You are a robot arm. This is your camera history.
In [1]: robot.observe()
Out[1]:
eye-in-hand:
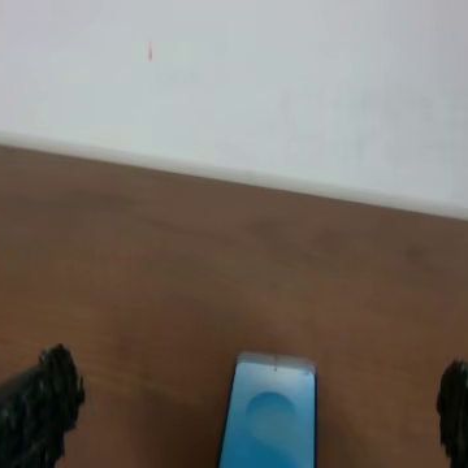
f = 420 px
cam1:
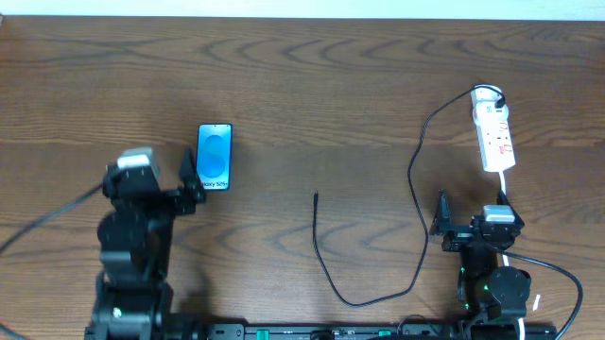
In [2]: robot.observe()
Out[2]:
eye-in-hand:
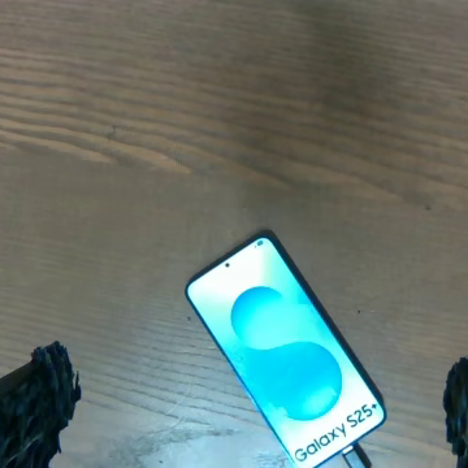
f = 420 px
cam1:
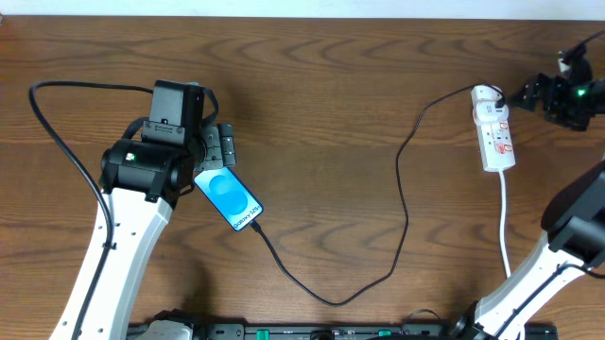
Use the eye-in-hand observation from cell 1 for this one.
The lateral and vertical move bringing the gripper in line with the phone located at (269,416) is 0.9 cm right and 21.5 cm down.
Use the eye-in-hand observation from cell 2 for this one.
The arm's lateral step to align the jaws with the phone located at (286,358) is 2.0 cm right.
